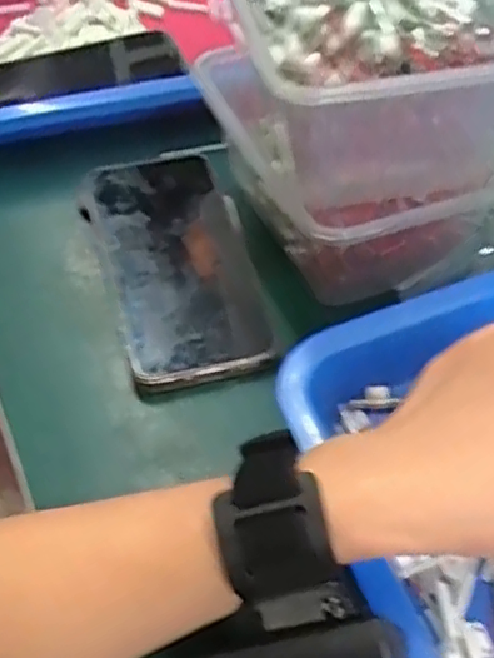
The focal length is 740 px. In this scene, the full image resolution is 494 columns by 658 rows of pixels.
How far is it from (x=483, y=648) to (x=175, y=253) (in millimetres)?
258

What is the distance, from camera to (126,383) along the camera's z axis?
1.231 ft

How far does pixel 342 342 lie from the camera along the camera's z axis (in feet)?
1.151

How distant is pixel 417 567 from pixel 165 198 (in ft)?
0.875

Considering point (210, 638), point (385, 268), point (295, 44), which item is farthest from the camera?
point (385, 268)

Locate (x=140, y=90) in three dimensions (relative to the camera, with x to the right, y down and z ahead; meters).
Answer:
(-0.066, -0.140, 0.501)

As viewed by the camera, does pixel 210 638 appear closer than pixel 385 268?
Yes

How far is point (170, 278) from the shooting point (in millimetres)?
413

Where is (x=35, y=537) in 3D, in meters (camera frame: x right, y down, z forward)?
(-0.075, 0.074, 0.251)

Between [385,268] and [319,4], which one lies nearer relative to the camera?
[319,4]

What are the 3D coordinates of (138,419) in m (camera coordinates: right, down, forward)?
(-0.053, 0.046, 0.361)

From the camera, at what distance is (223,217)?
0.445 metres

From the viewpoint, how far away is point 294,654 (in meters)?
0.234

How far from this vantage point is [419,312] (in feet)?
1.168

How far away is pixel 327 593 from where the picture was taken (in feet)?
0.783

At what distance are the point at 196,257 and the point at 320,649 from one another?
0.780ft

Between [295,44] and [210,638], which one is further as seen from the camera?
[295,44]

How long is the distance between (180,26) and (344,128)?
0.315 meters

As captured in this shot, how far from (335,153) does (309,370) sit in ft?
0.336

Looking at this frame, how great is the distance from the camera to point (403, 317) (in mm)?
356

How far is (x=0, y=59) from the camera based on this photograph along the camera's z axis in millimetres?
591

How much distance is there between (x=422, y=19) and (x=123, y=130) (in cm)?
21.4

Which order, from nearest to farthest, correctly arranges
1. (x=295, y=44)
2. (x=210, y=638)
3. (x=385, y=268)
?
(x=210, y=638) < (x=295, y=44) < (x=385, y=268)
